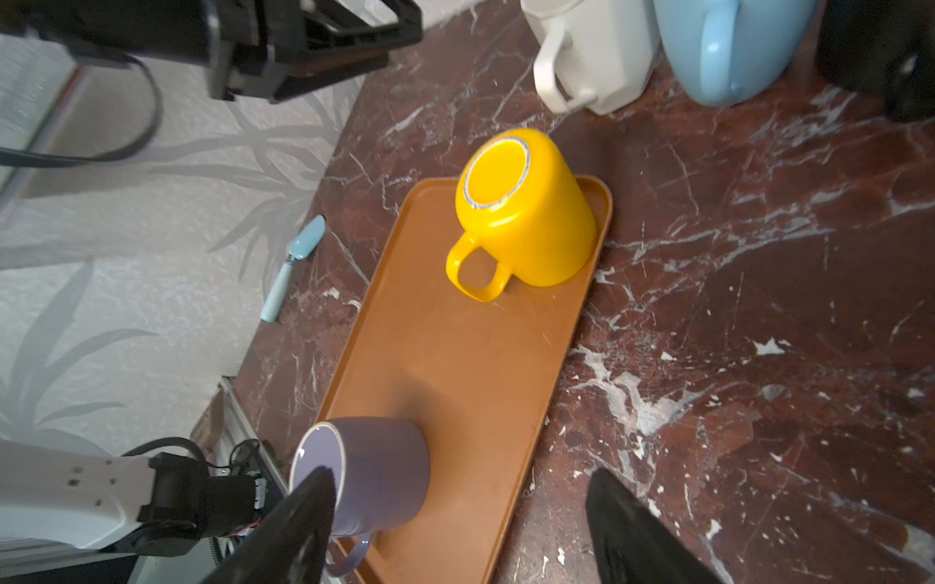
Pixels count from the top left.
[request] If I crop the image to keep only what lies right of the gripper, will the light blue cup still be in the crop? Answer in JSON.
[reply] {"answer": "yes"}
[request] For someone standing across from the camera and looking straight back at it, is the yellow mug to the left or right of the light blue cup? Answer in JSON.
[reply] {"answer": "right"}
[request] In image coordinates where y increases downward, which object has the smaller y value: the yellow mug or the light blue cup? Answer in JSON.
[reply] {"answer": "the light blue cup"}
